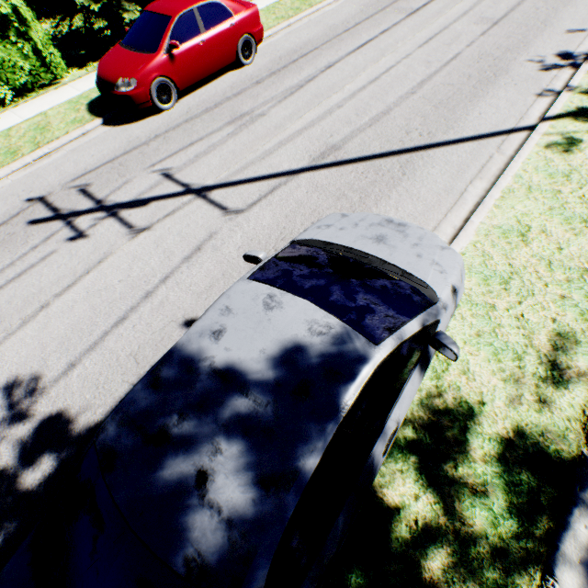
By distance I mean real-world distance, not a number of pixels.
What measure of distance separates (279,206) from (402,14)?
9974mm

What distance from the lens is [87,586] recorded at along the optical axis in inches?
64.9

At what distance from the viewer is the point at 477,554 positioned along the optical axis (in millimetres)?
2514

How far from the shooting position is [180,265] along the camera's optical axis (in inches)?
187

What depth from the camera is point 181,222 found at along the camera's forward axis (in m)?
5.30

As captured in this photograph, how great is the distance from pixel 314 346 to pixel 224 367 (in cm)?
63

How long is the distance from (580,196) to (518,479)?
4.45 metres

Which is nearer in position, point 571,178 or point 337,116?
point 571,178

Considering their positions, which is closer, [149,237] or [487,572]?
[487,572]

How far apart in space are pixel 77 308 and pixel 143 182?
3005 mm

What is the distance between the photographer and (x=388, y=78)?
7.55 meters

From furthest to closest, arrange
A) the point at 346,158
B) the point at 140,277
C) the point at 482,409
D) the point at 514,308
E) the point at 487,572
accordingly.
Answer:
1. the point at 346,158
2. the point at 140,277
3. the point at 514,308
4. the point at 482,409
5. the point at 487,572

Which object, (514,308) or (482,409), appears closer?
(482,409)

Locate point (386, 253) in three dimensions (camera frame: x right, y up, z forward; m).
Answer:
(0.97, 0.43, 3.09)

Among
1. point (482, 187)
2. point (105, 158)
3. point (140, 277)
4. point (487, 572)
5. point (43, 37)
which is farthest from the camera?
point (43, 37)

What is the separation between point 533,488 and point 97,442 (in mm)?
3682

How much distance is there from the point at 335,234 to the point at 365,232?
336mm

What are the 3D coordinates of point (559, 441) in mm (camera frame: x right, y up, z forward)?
(2610, -1452, 2895)

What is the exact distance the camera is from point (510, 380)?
324 cm

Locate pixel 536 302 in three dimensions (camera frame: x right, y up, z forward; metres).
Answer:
(3.06, -0.11, 3.71)

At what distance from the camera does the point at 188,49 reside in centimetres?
738

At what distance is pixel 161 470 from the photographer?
67.1 inches

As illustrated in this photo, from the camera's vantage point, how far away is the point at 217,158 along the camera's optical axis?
631 centimetres
